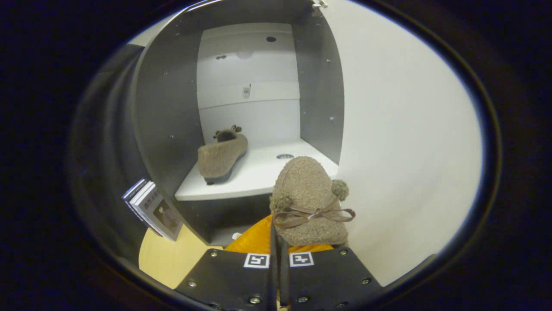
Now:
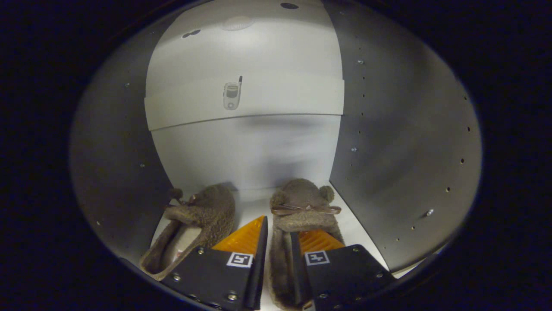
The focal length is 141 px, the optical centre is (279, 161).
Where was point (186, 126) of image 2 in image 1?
[222, 106]
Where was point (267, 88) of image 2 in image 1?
[262, 89]
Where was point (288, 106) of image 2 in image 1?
[271, 97]
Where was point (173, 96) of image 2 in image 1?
[215, 91]
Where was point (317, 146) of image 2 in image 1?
[288, 115]
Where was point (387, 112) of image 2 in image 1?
[311, 91]
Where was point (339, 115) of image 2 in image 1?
[298, 99]
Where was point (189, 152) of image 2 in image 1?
[222, 120]
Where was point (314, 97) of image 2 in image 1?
[283, 92]
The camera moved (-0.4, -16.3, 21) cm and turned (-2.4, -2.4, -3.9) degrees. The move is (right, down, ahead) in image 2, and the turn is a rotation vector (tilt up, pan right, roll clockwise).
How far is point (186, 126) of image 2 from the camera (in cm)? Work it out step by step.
Same point in image 1: (222, 106)
Lens distortion: too large to triangulate
Depth: about 18.1 cm
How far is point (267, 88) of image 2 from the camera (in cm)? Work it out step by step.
Same point in image 1: (262, 89)
Lens distortion: too large to triangulate
Depth: about 17.4 cm
